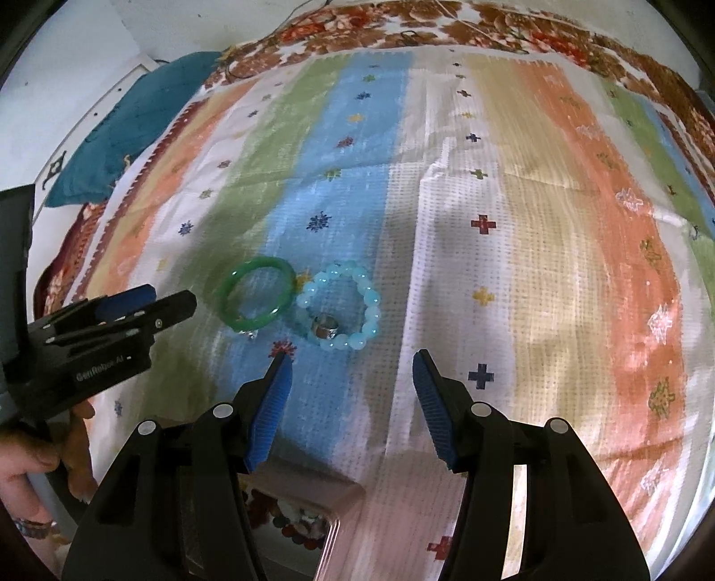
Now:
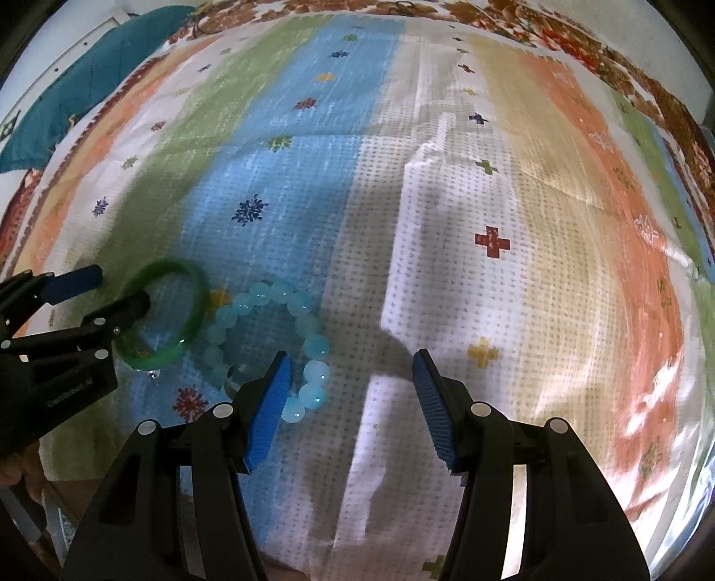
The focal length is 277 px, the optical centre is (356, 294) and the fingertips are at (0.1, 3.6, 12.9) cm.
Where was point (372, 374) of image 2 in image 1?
[407, 311]
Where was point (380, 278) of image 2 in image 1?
[409, 253]
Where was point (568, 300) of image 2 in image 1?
[545, 258]
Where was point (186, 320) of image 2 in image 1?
[278, 296]
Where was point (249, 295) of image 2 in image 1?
[325, 273]
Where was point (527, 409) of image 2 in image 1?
[522, 335]
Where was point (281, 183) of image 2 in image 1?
[338, 202]
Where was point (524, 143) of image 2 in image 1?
[511, 150]
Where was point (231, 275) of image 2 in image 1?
[310, 264]
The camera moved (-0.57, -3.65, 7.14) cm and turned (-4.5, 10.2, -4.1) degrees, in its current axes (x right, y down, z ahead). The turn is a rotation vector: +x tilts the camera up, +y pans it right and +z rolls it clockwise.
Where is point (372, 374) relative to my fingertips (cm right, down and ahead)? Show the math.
Match in image 1: (407, 311)
Lens distortion: small
Corrected for the turn = (407, 311) rotated by (4.5, -10.2, 4.1) degrees = (357, 291)
Shift in y = 291 − 374 = -83 px
Pixels from centre = 291 − 294 = -3 px
Depth = (focal length × move down − pixels from centre × move ahead) ÷ shift = (277 × (-3.65) − (-3) × 7.14) ÷ (-83) = (-1011.05 − (-21.42)) ÷ (-83) = -989.63 ÷ (-83) = 11.9 cm
Right of the camera = (x − centre x) × depth ÷ focal length = (372 − 356) × 11.9 ÷ 277 = 0.7 cm
Down from the camera = (y − centre y) × depth ÷ focal length = (374 − 294) × 11.9 ÷ 277 = 3.4 cm
From the fingertips = (right, down, depth) − fingertips = (0.7, 3.4, 11.9) − (0.1, 3.6, 12.9) = (0.6, -0.2, -1.0) cm
Would the fingertips close on that exact spot? yes
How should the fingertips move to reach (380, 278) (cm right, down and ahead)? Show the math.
Match in image 1: (409, 253)
Lens distortion: small
Corrected for the turn = (409, 253) rotated by (4.5, -10.2, 4.1) degrees = (363, 234)
Shift in y = 234 − 278 = -44 px
Pixels from centre = 234 − 294 = -60 px
Depth = (focal length × move down − pixels from centre × move ahead) ÷ shift = (277 × (-3.65) − (-60) × 7.14) ÷ (-44) = (-1011.05 − (-428.4)) ÷ (-44) = -582.65 ÷ (-44) = 13.2 cm
Right of the camera = (x − centre x) × depth ÷ focal length = (380 − 356) × 13.2 ÷ 277 = 1.1 cm
Down from the camera = (y − centre y) × depth ÷ focal length = (278 − 294) × 13.2 ÷ 277 = -0.8 cm
From the fingertips = (right, down, depth) − fingertips = (1.1, -0.8, 13.2) − (0.1, 3.6, 12.9) = (1.0, -4.4, 0.3) cm
Would the fingertips close on that exact spot? no
